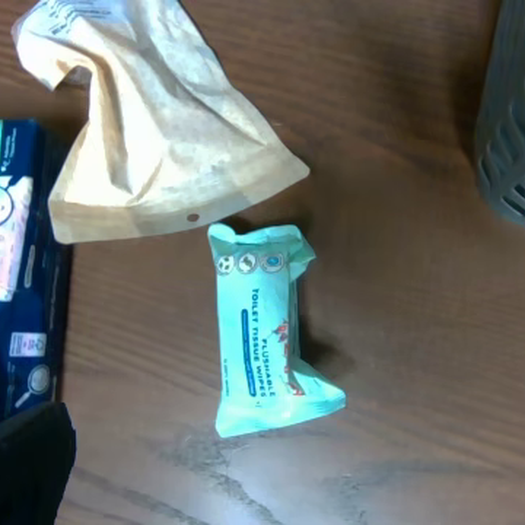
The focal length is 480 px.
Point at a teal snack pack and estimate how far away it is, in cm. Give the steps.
Position in the image: (279, 394)
Endpoints: (273, 228), (281, 427)
Apparent size = √((281 − 273)² + (427 − 228)²) = 199 px
Actual size ≈ 11.6 cm
Distance = focal length × actual size ÷ apparent size = 480 × 11.6 ÷ 199 = 28.0 cm
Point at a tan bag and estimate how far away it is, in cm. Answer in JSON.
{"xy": [178, 159], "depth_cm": 29.9}
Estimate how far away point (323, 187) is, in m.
0.324
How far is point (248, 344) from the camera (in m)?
0.266
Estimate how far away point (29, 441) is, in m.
0.080
